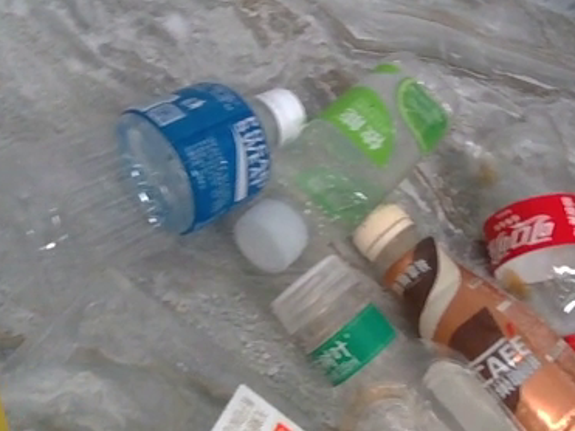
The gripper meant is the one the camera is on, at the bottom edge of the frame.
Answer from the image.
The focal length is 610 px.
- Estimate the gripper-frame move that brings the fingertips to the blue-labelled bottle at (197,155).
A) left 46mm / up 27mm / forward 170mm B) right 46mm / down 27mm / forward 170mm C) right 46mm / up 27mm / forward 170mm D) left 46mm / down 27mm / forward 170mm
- D)
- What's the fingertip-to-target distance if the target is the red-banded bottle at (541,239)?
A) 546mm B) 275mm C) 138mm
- B)
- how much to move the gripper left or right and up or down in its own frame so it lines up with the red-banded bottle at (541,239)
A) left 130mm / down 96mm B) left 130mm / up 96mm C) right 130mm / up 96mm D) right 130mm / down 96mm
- D)
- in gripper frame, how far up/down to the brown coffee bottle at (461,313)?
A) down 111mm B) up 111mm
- A)
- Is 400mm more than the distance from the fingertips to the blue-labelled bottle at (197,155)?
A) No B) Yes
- B)
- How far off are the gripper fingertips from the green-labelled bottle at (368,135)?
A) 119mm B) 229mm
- B)
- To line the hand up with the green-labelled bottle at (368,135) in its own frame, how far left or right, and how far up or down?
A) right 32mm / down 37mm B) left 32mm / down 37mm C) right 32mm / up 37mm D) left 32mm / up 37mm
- A)
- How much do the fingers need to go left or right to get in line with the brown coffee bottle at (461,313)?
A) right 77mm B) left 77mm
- A)
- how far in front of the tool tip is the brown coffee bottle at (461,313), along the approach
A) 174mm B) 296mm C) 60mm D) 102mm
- A)
